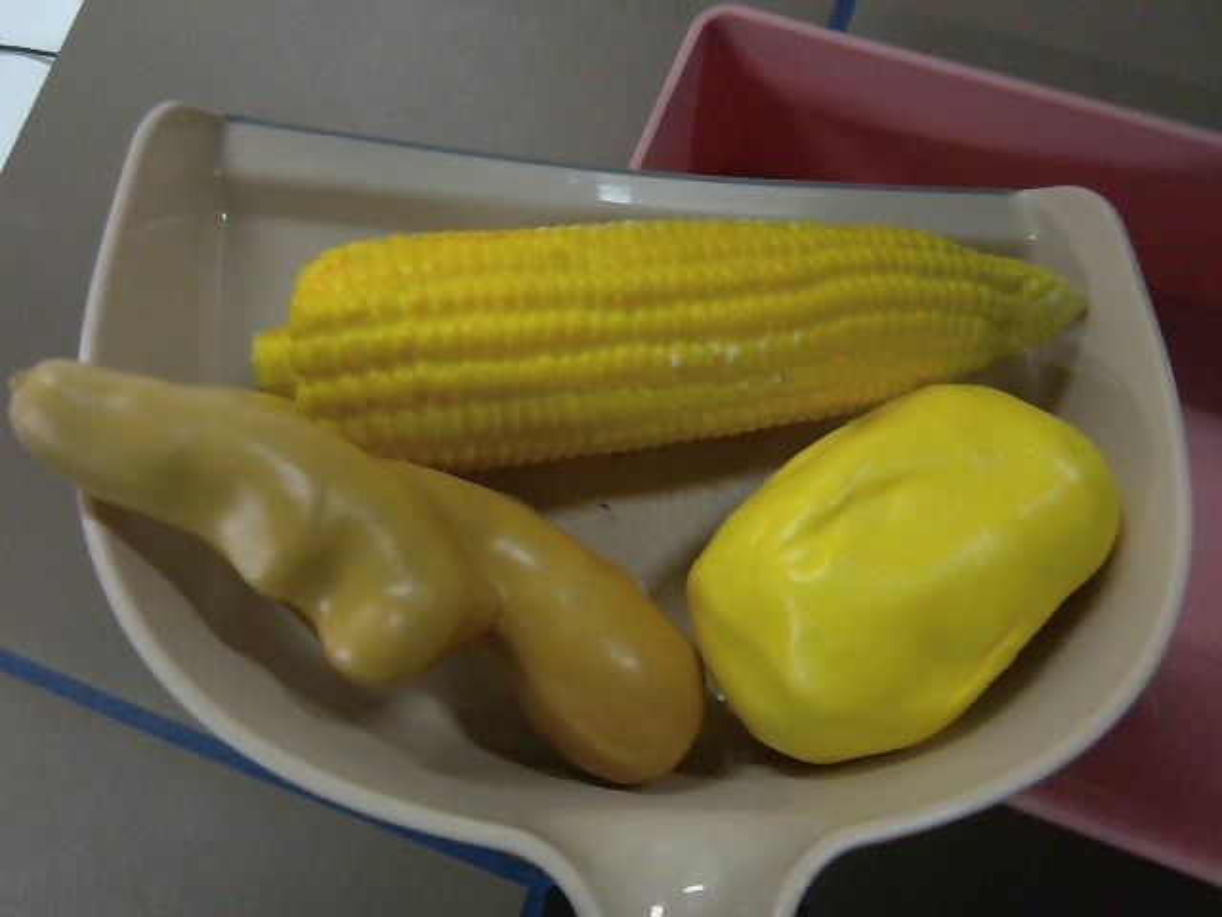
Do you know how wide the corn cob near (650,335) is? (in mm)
Something like 45 millimetres.
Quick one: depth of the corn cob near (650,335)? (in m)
It's about 0.173 metres away.
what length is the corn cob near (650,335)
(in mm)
182 millimetres, roughly.
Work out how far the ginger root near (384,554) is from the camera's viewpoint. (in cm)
Close to 14.4 centimetres.
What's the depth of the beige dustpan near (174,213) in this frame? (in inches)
That's 8.0 inches.
